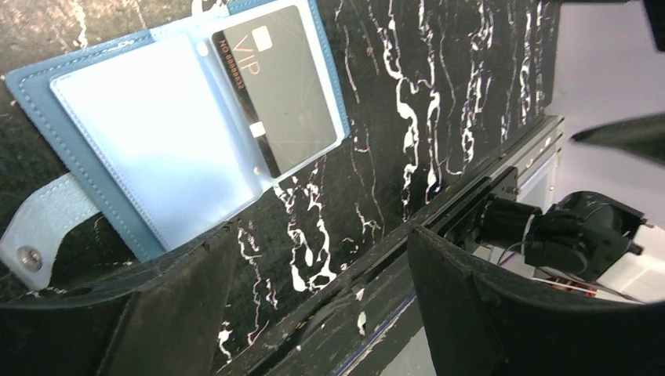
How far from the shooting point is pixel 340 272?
284mm

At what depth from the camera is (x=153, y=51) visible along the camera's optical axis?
151mm

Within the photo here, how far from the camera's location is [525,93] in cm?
46.6

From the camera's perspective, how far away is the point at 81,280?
159 mm

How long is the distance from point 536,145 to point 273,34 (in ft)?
1.67

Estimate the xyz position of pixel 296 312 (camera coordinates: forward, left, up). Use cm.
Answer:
(26.5, 2.3, -9.5)

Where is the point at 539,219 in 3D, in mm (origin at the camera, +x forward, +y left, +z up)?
(380, -241, -32)

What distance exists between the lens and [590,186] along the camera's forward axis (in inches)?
23.60

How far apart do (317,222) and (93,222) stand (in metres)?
0.14

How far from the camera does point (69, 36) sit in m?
0.14

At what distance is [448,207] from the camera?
0.39 metres

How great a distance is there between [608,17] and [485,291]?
59.7cm

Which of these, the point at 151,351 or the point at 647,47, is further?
the point at 647,47

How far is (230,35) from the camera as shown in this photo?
0.17m

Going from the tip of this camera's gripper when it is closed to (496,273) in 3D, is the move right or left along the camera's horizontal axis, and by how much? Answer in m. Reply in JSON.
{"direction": "right", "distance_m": 0.048}

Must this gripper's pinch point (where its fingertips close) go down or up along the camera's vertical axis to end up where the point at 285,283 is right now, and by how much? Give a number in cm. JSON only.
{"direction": "down", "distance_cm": 5.0}

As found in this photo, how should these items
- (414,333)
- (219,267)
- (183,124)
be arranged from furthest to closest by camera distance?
(414,333), (183,124), (219,267)

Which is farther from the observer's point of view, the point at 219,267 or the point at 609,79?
the point at 609,79

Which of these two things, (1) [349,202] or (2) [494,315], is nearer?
(2) [494,315]

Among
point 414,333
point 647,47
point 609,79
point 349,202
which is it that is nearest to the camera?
point 349,202

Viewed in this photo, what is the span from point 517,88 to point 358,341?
1.241ft

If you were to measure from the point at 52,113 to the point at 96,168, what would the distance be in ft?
0.09

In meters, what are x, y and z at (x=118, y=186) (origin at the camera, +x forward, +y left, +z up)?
(0.154, 0.095, 0.002)

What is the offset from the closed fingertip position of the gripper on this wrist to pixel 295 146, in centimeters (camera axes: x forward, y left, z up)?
(6.1, 1.7, 4.6)

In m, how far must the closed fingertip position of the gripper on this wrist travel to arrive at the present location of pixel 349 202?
0.12

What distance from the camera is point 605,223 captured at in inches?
13.21

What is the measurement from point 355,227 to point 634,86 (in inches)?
20.04
